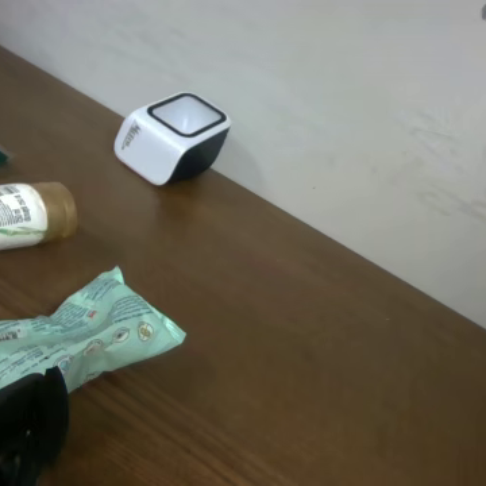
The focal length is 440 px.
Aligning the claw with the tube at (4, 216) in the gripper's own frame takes 18.8 cm to the left and 3.9 cm down.
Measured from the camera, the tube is 30.4 cm away.
